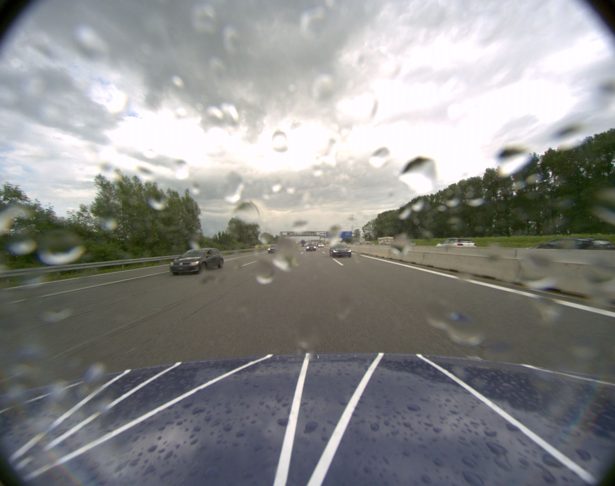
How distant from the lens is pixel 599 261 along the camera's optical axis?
8465 mm

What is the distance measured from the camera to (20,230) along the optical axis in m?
15.2

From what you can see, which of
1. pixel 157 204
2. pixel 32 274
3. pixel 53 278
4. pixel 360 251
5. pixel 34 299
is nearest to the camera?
pixel 34 299

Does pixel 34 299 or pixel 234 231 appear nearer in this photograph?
pixel 34 299

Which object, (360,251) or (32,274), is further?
(360,251)

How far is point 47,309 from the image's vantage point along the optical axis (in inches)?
243

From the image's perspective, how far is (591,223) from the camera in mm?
73574

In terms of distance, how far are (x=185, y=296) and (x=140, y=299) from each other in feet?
4.43

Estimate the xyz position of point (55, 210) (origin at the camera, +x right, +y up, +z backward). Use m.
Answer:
(-18.37, 2.51, -15.64)

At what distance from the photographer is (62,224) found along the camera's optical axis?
16435 millimetres

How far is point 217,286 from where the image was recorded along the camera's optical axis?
8.95 m

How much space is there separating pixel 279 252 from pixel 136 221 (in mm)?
21279

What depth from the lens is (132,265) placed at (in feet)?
63.1

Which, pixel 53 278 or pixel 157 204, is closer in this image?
pixel 53 278

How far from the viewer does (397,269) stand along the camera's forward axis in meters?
12.4

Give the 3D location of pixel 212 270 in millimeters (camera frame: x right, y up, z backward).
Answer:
(-6613, -1718, -14921)

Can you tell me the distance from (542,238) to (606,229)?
183ft

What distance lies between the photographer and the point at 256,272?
1299 cm

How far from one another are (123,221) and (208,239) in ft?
60.2

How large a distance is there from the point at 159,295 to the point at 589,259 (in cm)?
1675

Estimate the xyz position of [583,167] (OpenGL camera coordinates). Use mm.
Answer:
(90764, 25665, -71259)

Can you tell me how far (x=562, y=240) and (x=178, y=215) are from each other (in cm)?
6399

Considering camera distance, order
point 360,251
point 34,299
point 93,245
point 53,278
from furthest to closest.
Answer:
point 360,251 > point 93,245 > point 53,278 > point 34,299
